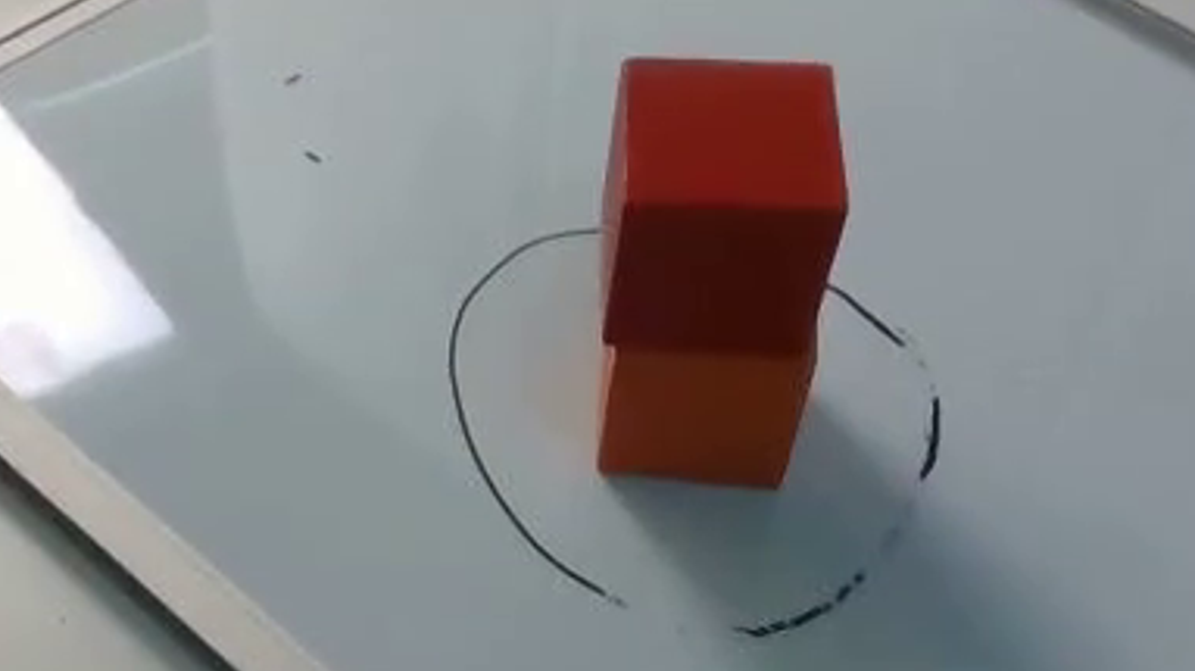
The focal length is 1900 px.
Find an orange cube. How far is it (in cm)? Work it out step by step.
Position in the image: (712, 419)
Edge pixels: (603, 416), (800, 416)
Size in pixels = 800 - 603 = 197 px
Actual size ≈ 4.9 cm
Distance from the camera = focal length × actual size / size in pixels = 1900 × 4.9 / 197 = 47.3 cm
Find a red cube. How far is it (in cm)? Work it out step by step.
Position in the image: (725, 179)
Edge pixels: (720, 349), (730, 62)
Size in pixels = √((730 - 720)² + (349 - 62)²) = 287 px
Actual size ≈ 6.6 cm
Distance from the camera = focal length × actual size / size in pixels = 1900 × 6.6 / 287 = 43.7 cm
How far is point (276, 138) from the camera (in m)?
0.582
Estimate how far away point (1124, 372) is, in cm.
53.1
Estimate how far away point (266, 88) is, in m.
0.597
